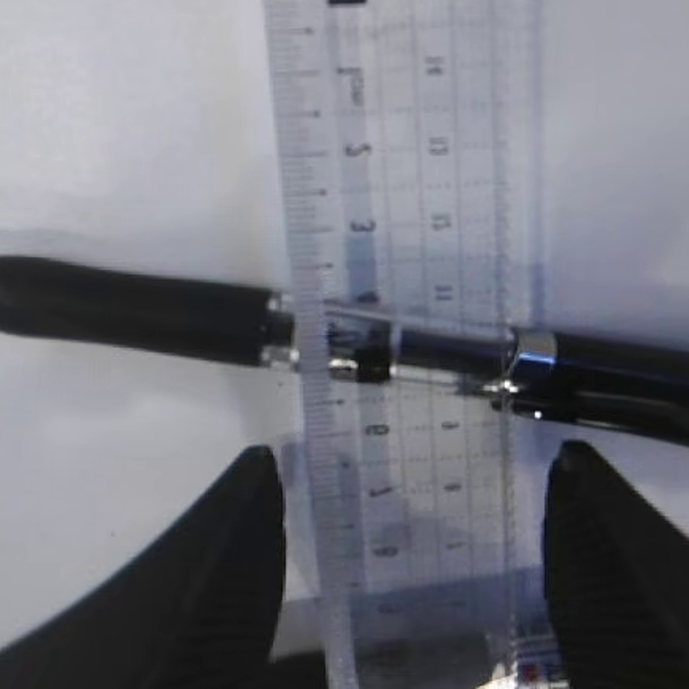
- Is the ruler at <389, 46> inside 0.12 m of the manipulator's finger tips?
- yes
